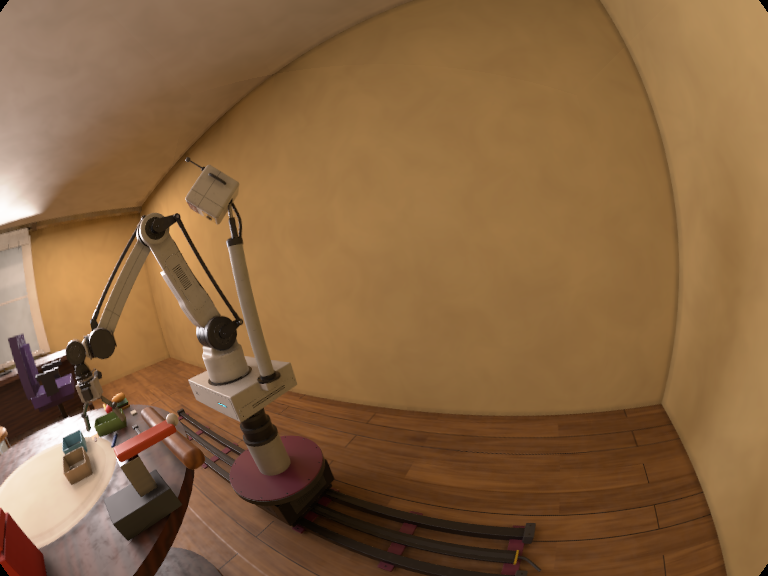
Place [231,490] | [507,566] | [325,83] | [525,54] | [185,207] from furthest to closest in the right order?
[185,207] → [325,83] → [231,490] → [525,54] → [507,566]

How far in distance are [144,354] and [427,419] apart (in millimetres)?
4725

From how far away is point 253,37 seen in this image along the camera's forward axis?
122.1 centimetres

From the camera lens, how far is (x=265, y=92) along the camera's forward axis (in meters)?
1.80

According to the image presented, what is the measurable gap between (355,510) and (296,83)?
2.66 m

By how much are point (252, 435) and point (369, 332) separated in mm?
1012

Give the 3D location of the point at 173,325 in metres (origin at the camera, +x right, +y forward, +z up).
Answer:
(-3.226, 3.516, -0.575)

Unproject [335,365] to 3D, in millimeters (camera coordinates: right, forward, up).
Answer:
(-359, 2034, -573)

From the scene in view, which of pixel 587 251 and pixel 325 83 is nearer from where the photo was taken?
pixel 587 251

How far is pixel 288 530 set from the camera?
0.91 meters

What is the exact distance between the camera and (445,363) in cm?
162.9

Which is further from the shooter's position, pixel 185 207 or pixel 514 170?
pixel 185 207

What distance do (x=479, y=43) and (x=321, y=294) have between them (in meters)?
1.88

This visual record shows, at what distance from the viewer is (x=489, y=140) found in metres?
1.24

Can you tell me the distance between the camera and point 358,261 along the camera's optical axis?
5.722 feet

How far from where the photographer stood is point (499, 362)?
1.48 m

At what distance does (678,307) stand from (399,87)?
198.0 cm

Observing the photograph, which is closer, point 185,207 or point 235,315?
point 235,315

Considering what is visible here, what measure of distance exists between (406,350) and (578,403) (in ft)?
3.67

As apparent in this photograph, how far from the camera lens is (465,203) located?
1.38 m

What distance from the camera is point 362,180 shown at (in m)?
1.61

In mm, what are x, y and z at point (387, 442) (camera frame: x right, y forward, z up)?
(21, 1520, -915)

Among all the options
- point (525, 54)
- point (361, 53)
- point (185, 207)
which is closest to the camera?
point (525, 54)
